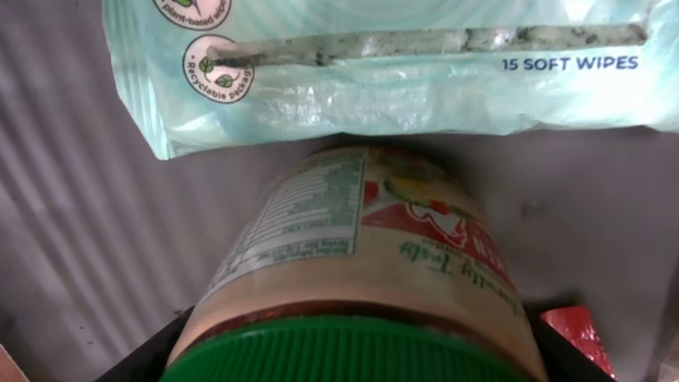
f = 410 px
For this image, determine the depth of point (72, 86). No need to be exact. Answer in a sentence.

Looking through the camera, point (72, 86) is about 0.12 m away.

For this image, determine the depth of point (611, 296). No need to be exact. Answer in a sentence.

Looking through the camera, point (611, 296) is about 0.11 m away.

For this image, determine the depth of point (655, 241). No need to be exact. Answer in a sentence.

Looking through the camera, point (655, 241) is about 0.10 m away.

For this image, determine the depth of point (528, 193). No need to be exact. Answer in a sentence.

Looking through the camera, point (528, 193) is about 0.10 m away.

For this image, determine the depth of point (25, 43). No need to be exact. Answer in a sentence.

Looking through the camera, point (25, 43) is about 0.11 m away.

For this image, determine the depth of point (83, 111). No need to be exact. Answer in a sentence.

Looking through the camera, point (83, 111) is about 0.12 m away.

